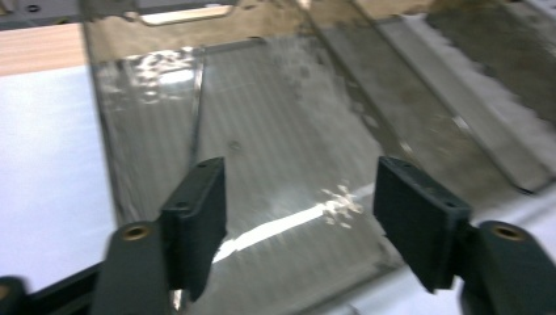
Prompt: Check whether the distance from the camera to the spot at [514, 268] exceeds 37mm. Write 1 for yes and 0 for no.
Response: 1

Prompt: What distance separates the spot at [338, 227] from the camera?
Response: 210mm.

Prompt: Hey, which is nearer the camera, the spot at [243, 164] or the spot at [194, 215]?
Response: The spot at [194, 215].

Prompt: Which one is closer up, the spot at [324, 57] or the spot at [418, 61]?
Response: The spot at [324, 57].

